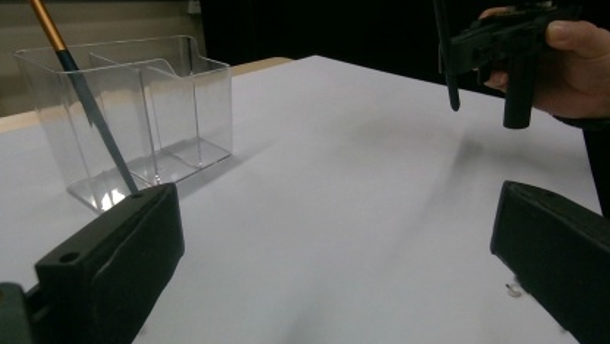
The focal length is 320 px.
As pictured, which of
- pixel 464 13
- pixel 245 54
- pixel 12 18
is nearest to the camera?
pixel 464 13

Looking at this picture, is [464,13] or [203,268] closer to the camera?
[203,268]

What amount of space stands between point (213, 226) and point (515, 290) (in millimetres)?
205

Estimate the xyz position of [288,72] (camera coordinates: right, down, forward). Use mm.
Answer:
(-31, -182, 582)

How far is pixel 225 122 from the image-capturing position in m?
0.284

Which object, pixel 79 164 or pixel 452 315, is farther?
pixel 79 164

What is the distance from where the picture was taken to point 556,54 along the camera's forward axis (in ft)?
0.934

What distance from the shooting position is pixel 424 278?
0.204m

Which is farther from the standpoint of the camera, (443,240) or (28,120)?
(28,120)

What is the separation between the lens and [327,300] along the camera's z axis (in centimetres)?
18.3

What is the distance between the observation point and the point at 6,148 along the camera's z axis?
283mm

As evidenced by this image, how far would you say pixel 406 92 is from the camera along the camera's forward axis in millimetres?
535

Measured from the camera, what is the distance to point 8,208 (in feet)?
0.723

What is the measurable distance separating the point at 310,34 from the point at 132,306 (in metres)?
1.447

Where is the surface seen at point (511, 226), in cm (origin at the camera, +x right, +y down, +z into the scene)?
(5.0, 1.3, 7.7)

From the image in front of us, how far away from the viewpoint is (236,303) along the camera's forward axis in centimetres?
17.5

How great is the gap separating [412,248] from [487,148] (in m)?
0.224

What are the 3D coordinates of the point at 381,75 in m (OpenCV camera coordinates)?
(0.150, -0.189, 0.619)

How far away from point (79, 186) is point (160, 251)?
188 millimetres

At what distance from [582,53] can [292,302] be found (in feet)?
0.990

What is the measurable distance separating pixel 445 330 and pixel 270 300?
3.86 inches

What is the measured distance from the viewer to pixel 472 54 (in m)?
0.243

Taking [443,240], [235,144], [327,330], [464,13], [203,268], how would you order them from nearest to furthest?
[327,330]
[203,268]
[443,240]
[235,144]
[464,13]
